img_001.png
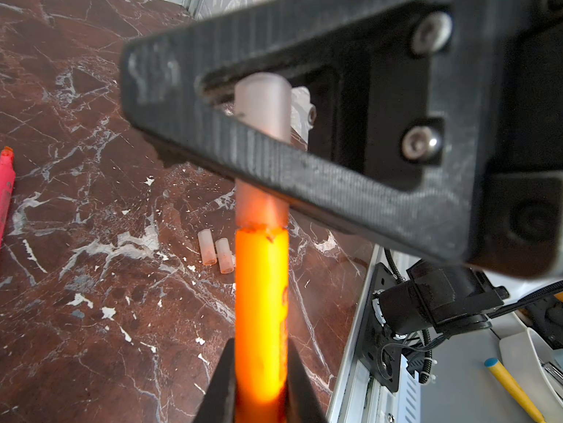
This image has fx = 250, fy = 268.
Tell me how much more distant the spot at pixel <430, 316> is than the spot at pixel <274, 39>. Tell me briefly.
Just about 27.5 centimeters.
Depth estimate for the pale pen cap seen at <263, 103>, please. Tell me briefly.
Maybe 5.7 centimeters.
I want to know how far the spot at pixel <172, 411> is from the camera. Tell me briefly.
That's 18.4 centimeters.
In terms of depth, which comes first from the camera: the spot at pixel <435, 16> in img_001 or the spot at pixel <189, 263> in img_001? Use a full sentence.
The spot at pixel <435, 16> in img_001 is the nearer one.
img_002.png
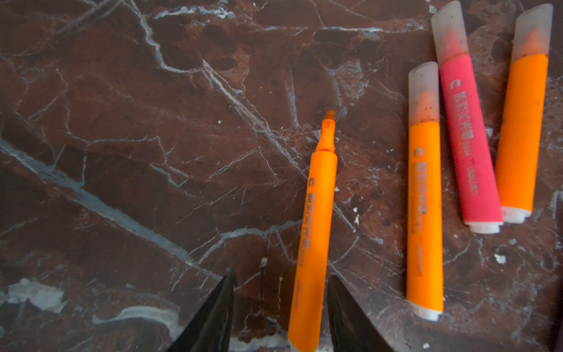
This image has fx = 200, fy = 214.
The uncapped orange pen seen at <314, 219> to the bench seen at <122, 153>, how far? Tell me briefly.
Around 12.2 centimeters.
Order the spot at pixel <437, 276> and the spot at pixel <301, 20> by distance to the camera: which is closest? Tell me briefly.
The spot at pixel <437, 276>.
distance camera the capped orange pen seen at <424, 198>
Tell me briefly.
That's 10.7 centimeters.
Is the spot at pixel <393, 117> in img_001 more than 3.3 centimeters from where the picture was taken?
Yes.
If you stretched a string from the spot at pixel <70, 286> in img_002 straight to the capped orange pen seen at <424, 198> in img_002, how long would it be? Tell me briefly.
It comes to 20.0 centimeters.
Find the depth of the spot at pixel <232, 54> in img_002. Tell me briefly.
Roughly 13.3 centimeters from the viewpoint.
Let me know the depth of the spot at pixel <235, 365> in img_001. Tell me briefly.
Looks like 6.5 centimeters.
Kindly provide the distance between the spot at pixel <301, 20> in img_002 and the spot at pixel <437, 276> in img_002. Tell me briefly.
Estimated: 16.8 centimeters.
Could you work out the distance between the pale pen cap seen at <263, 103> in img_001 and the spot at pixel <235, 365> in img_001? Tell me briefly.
About 6.3 centimeters.
